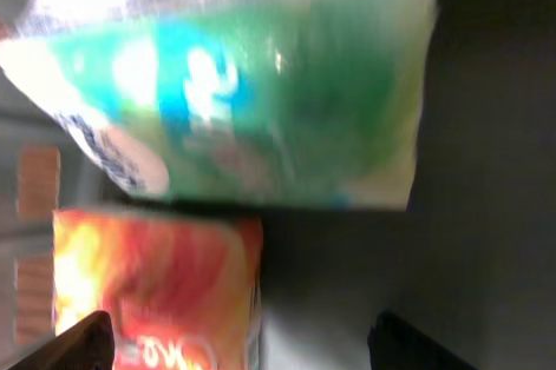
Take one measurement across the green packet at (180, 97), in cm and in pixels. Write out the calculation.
True size ~ 7.2 cm
Edge pixels: (30, 97), (422, 97)
Size in the image = 422 - 30 = 392 px
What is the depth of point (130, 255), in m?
0.091
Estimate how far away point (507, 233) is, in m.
0.085
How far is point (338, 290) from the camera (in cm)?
10.0
